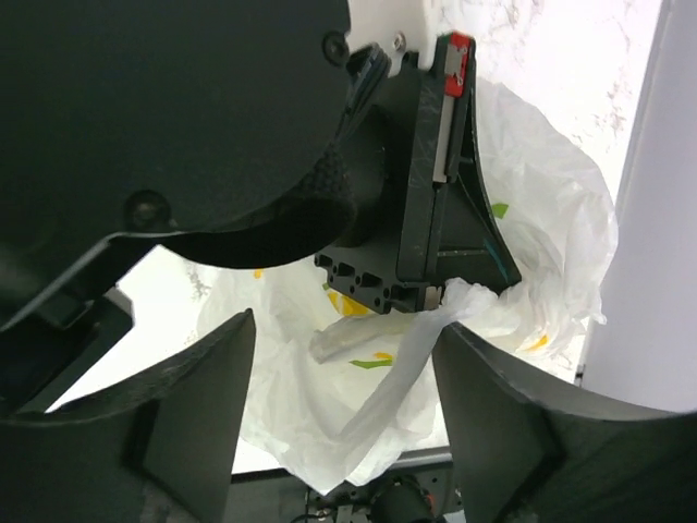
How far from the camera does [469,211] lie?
0.187m

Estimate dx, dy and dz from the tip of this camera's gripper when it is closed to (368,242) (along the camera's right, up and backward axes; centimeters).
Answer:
(1.1, 2.9, -1.7)

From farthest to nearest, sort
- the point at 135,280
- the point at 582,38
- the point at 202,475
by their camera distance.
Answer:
the point at 582,38, the point at 135,280, the point at 202,475

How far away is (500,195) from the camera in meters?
0.218

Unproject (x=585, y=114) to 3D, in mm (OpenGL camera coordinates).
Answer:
(251, 155, -443)

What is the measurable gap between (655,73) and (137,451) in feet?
1.942

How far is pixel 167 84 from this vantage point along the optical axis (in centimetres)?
5.1

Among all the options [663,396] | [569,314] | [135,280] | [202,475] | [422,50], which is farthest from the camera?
[663,396]

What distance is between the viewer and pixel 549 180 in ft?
0.697

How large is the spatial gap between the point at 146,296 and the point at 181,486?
0.311 metres

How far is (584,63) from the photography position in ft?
1.403

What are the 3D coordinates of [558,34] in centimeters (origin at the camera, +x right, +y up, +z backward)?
(20.7, 22.3, -41.1)

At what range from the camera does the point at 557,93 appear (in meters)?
0.427

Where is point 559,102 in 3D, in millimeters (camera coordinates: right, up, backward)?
(217, 163, -431)

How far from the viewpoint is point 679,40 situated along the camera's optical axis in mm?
462

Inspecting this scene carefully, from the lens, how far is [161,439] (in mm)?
75

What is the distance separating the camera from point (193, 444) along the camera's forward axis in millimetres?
89

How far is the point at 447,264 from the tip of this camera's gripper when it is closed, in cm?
5.8

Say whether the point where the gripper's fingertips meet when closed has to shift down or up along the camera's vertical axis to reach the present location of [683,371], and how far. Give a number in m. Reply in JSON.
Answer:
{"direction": "down", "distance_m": 0.103}

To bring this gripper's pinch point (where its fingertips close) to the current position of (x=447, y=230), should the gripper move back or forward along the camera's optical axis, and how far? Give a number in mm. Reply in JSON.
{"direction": "forward", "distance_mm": 31}

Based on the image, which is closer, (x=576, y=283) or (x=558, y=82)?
(x=576, y=283)

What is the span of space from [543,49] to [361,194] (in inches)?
14.54

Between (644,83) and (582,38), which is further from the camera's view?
(644,83)

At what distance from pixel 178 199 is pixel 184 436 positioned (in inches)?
2.10

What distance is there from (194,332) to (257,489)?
0.613 ft

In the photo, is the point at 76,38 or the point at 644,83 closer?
the point at 76,38

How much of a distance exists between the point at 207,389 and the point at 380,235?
0.085 metres
